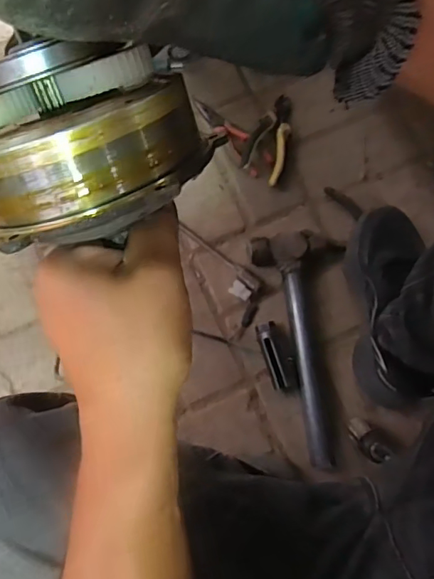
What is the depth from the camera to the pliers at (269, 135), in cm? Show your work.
Edges: (288, 96), (253, 173)
Real size across the view ~ 12.5 cm
Size in pixels = sqrt((288 - 253)**2 + (173 - 96)**2) = 85 px
Focal length ~ 500 px
Distance from the camera = focal length * real size / size in pixels = 500 * 12.5 / 85 = 73.5 cm
